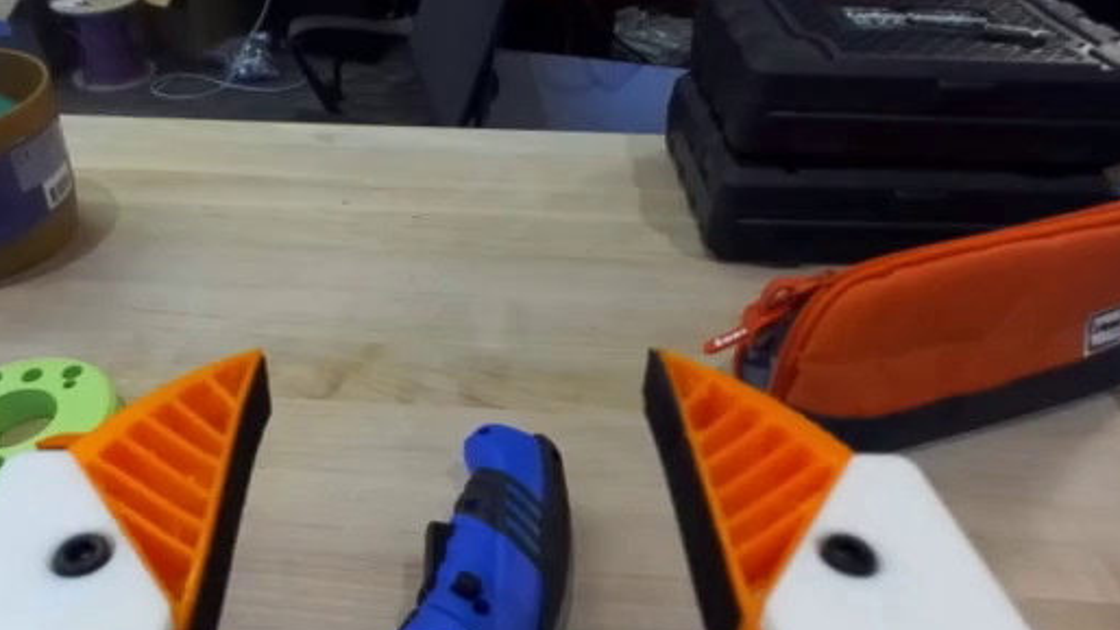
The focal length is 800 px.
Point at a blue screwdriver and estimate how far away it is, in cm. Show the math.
Pixel: (491, 537)
Edge pixels: (425, 577), (568, 592)
Size in pixels = √((568 - 425)² + (592 - 577)²) = 144 px
True size ≈ 5.3 cm
Distance from the camera = focal length × true size / size in pixels = 800 × 5.3 / 144 = 29.4 cm
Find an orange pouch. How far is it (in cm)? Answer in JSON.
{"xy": [970, 312], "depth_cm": 34.3}
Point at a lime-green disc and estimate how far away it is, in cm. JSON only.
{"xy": [7, 421], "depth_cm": 38.2}
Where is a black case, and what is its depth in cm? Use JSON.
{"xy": [905, 114], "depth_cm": 43.5}
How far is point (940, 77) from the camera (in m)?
0.42
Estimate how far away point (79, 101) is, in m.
2.80
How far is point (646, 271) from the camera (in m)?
0.49
